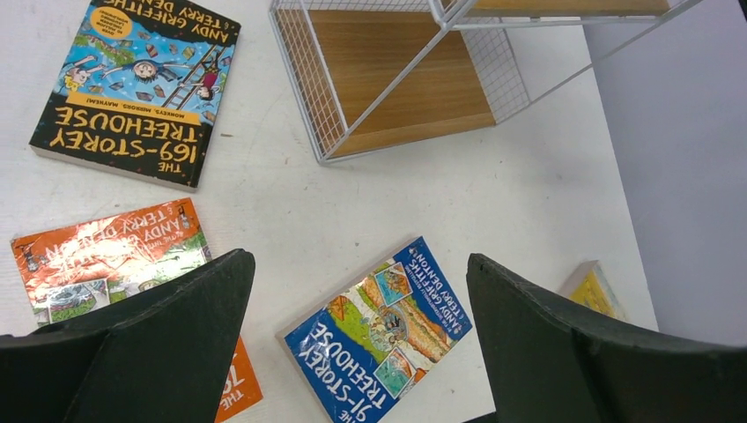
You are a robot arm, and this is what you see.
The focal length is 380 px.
To get to the blue book seen at x=374, y=338, must the cartoon treehouse cover seen at x=130, y=110 move right or left in the picture?
right
what's the camera-frame offset from the blue book seen at x=374, y=338 to the orange book seen at x=94, y=262 (left/right, up/down, forward/back)? In inches, please.
left by 8.9 inches; up by 3.6 inches; back by 3.8 inches
To place the orange book seen at x=94, y=262 at the cartoon treehouse cover seen at x=130, y=110, would a person move it down or up in the picture?
up
